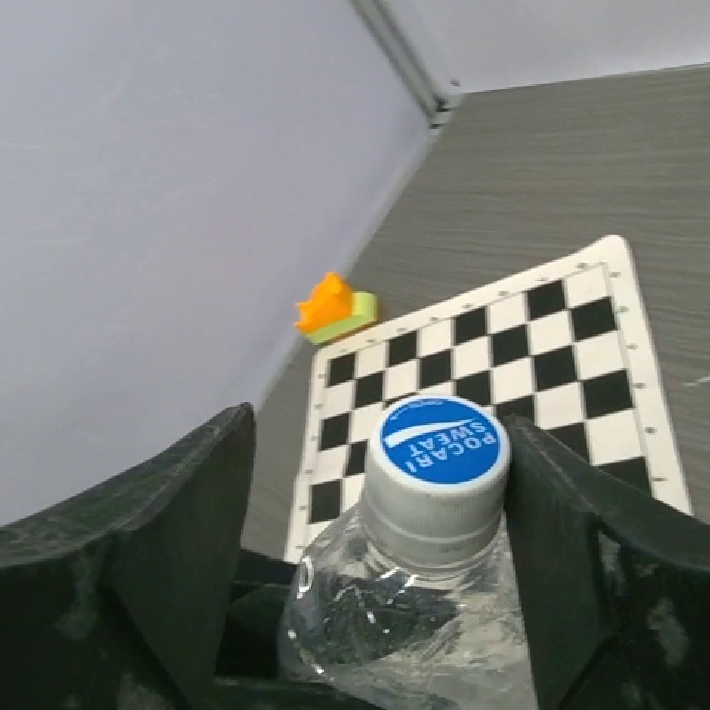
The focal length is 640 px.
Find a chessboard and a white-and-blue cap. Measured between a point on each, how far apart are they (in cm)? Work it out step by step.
Chessboard: pixel (531, 346), depth ≈ 53.9 cm
White-and-blue cap: pixel (440, 450), depth ≈ 12.6 cm
Difference in the image plane ≈ 11.6 cm
Depth difference = 53.9 − 12.6 = 41.3 cm
Straight-line distance = √(difference in the image plane² + depth difference²) = √(11.6² + 41.3²) = 42.9 cm
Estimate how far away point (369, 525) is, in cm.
13.7
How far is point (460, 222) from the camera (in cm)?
68.6
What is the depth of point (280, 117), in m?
0.749
